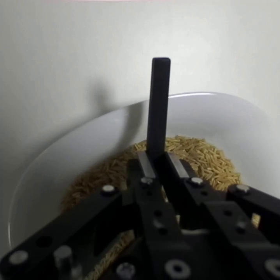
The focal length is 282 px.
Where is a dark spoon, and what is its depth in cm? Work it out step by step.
Location: (158, 97)
Opposite edges: (154, 160), (161, 57)
Apparent size = √((161 - 154)² + (160 - 57)²) = 103 px
True size ≈ 5.7 cm
Distance = focal length · true size / apparent size = 282 · 5.7 / 103 = 15.6 cm
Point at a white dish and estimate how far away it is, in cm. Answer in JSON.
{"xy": [234, 107], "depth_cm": 20.3}
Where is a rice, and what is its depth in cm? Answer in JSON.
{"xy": [206, 159], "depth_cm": 21.7}
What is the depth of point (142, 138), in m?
0.219
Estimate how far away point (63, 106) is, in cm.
21.7
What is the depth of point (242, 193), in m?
0.121
